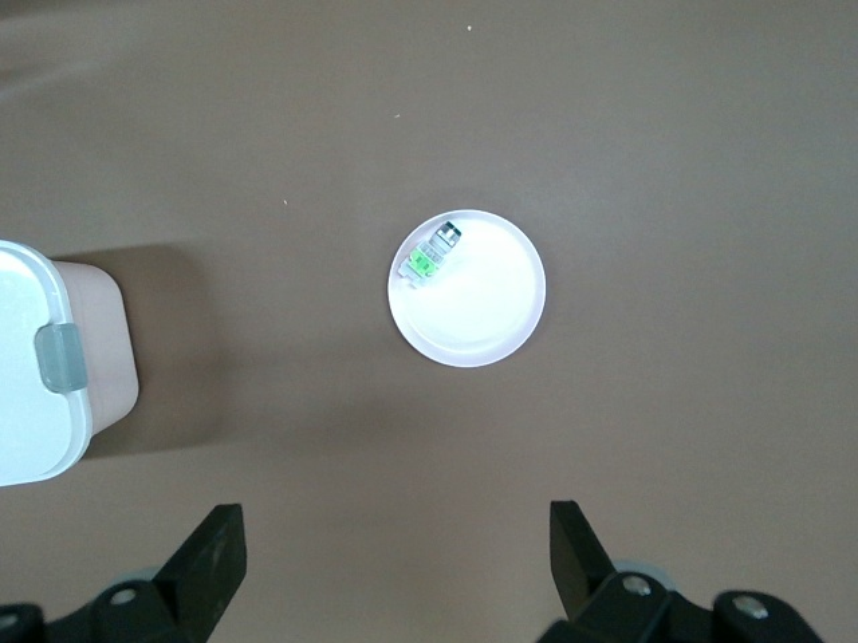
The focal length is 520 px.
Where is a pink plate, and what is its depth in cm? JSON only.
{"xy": [483, 315], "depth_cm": 62.1}
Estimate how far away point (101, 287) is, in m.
0.584
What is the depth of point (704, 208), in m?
0.604
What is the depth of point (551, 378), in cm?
63.1
